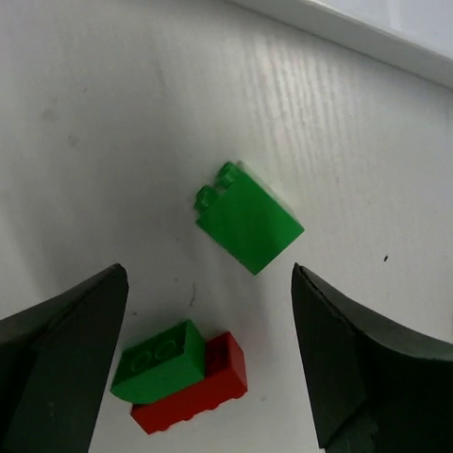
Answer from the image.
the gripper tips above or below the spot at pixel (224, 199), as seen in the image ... Below.
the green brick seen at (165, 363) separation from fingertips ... 70 millimetres.
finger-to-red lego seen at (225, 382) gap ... 79 millimetres.
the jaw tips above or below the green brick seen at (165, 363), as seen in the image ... Above.
